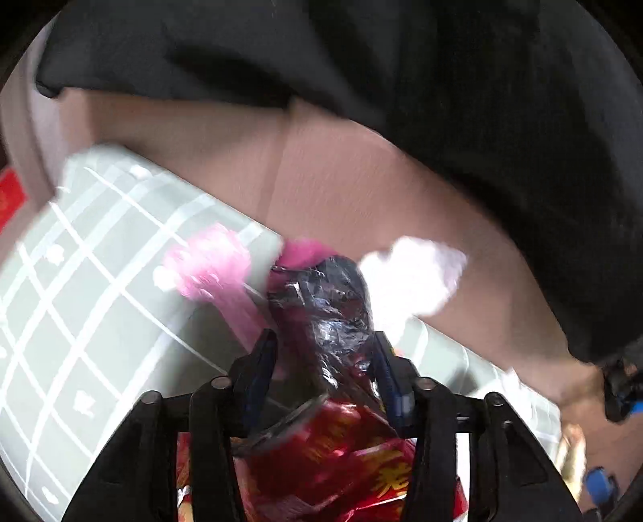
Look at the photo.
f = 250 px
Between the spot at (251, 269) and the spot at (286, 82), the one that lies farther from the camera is the spot at (251, 269).
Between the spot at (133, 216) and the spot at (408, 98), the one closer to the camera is the spot at (408, 98).
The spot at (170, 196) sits 148 mm from the camera.
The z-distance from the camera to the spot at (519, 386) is 168 mm.
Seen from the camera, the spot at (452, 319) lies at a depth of 151 mm.
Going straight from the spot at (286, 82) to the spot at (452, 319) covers 168 mm.
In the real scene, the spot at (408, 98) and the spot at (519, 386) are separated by 264 mm, point to point.
